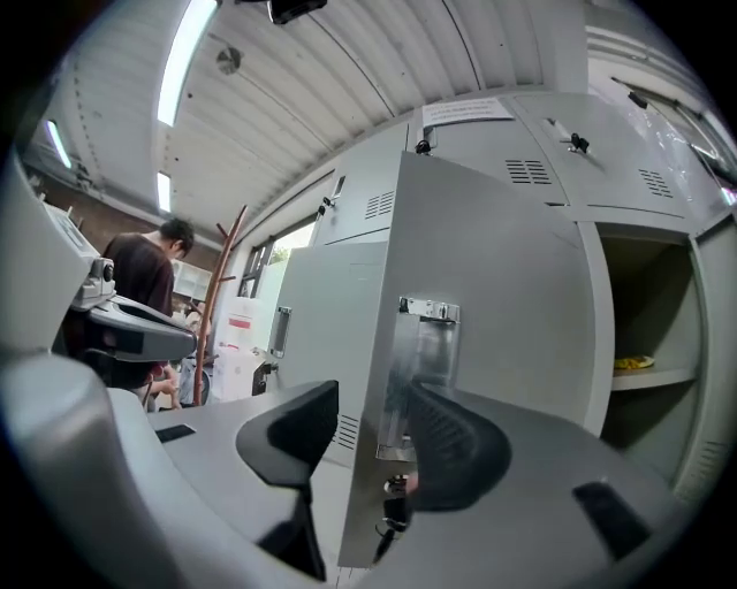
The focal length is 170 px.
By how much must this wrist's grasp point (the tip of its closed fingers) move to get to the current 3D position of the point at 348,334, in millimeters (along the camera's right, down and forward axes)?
(-37, 11, 189)

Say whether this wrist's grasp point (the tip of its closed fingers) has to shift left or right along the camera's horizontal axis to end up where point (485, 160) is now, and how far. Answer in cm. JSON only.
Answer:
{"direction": "right", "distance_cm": 20.3}

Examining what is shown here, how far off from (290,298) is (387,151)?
1.571 feet

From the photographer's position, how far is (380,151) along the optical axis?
0.432 m

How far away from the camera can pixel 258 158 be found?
153.2cm

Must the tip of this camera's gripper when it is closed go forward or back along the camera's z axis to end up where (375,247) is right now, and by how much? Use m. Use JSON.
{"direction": "forward", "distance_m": 0.214}

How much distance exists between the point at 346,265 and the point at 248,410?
0.993 ft

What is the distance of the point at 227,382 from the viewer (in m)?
1.122

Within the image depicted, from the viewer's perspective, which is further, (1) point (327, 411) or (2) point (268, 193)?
(2) point (268, 193)

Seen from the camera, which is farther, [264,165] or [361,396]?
[264,165]

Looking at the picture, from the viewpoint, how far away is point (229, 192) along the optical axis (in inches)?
79.64

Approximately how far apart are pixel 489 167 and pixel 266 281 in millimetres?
3016

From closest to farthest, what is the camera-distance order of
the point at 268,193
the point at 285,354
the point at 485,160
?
the point at 485,160 → the point at 285,354 → the point at 268,193

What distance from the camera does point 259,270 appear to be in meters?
2.795

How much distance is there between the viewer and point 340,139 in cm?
139.4

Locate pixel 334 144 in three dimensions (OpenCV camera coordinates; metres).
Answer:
(-0.404, -1.587, 1.444)

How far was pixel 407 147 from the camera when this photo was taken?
372mm

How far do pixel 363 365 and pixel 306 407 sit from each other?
0.724 ft

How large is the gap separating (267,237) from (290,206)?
1.239m

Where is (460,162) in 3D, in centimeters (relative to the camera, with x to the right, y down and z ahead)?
(15.5, -24.1, 24.8)

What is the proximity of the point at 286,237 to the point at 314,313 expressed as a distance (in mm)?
2781

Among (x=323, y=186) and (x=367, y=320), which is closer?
(x=367, y=320)

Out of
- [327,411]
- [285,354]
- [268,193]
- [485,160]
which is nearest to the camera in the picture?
[327,411]

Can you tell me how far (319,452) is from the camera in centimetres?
6.7

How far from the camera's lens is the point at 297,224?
2380 mm

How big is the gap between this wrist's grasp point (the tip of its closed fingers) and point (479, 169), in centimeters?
34.9

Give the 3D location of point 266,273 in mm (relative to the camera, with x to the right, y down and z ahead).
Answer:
(-1777, -403, 2626)
